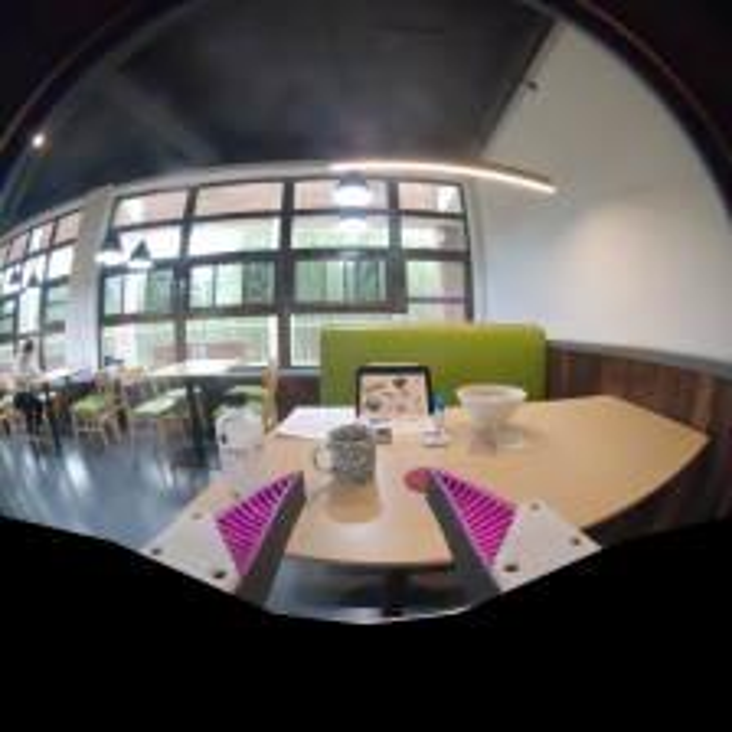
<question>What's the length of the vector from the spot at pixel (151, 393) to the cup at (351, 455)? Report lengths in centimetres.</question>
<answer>295.0 centimetres.</answer>
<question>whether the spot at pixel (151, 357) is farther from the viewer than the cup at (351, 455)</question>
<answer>Yes.</answer>
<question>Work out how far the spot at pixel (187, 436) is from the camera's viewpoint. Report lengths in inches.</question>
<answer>92.6 inches.</answer>
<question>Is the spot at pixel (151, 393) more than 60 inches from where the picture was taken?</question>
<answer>Yes.</answer>
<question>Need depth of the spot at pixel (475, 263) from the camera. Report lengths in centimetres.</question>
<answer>322.9 centimetres.</answer>
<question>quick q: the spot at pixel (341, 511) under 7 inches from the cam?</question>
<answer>No.</answer>
